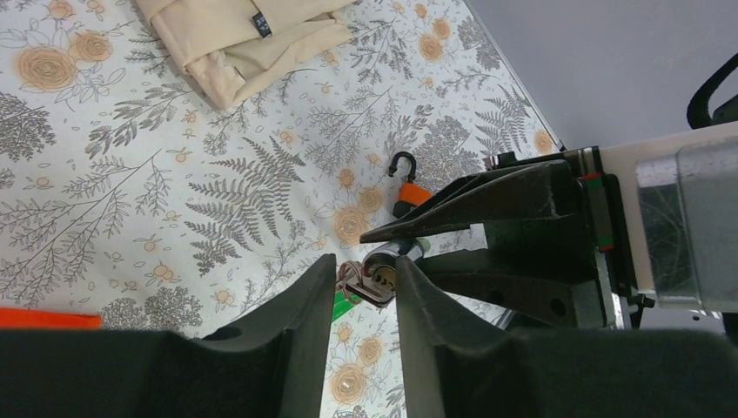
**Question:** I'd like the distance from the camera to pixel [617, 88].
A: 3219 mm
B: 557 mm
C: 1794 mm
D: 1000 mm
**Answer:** B

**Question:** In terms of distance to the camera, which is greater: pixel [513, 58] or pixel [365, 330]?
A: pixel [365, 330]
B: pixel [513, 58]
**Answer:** B

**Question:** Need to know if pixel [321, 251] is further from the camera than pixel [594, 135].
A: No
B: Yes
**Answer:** A

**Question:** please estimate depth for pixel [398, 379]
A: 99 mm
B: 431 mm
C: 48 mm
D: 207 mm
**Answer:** B

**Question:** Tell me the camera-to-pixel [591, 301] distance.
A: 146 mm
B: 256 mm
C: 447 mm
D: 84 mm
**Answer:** A

